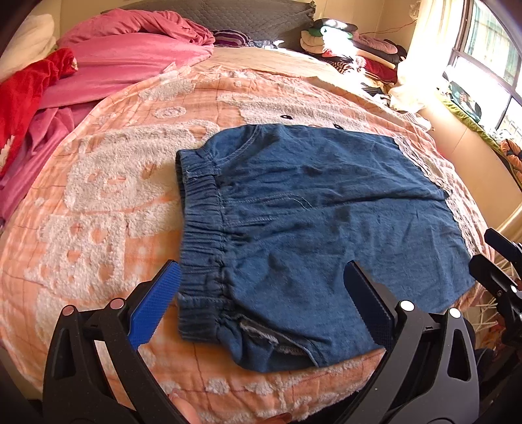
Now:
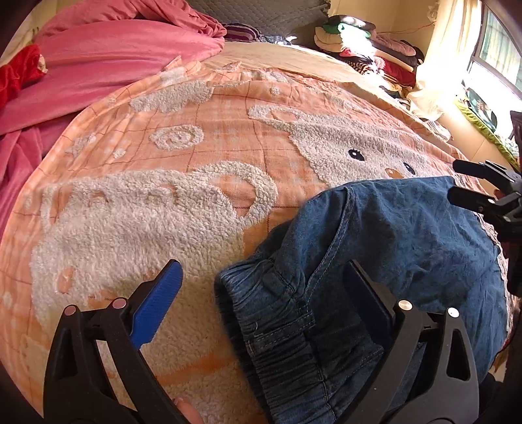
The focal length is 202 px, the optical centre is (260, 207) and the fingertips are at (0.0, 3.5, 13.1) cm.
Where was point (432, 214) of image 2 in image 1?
[347, 150]
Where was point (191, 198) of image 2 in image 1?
[173, 134]
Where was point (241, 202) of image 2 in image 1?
[198, 135]
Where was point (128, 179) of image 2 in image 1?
[140, 128]
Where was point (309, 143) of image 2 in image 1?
[251, 111]
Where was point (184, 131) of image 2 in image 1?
[174, 109]
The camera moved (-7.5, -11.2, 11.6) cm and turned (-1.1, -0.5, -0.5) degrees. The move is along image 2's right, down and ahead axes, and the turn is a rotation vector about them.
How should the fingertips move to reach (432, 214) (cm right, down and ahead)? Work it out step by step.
In image 1: (347, 150)
Lens distortion: too large to triangulate
Estimated depth: about 18.4 cm
Right of the camera: about 21.7 cm
Down from the camera: about 0.9 cm
From the fingertips = (right, down, depth) - fingertips = (21.7, 0.9, 18.4) - (0.0, 3.5, 13.1) = (21.7, -2.6, 5.3) cm
Between the fingers? no
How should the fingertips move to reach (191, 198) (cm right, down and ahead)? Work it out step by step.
In image 1: (173, 134)
Lens distortion: too large to triangulate
Estimated depth: about 15.8 cm
Right of the camera: about -5.6 cm
Down from the camera: about -0.8 cm
From the fingertips = (right, down, depth) - fingertips = (-5.6, -0.8, 15.8) - (0.0, 3.5, 13.1) = (-5.6, -4.3, 2.7) cm
Between the fingers? no
